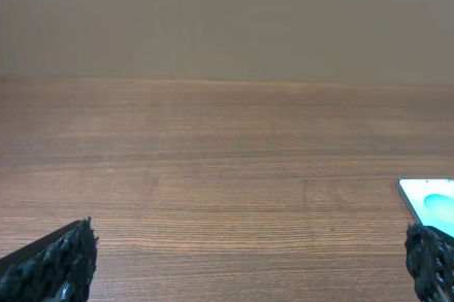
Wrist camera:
[INFO] side shift to align with the phone: right by 7.6 inches
[INFO] depth at the phone: 13.9 inches
